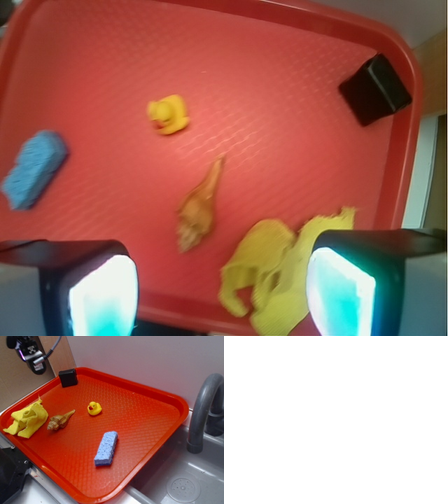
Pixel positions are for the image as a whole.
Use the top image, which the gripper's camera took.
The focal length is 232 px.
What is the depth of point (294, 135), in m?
0.214
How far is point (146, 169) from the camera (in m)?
0.211
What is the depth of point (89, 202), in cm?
21.1
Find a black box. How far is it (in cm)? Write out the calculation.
Location: (374, 90)
Endpoints: (349, 106), (397, 76)
Size in pixels = √((397 - 349)² + (106 - 76)²) = 57 px
True size ≈ 4.7 cm
Depth = focal length × true size / size in pixels = 232 × 4.7 / 57 = 19.1 cm
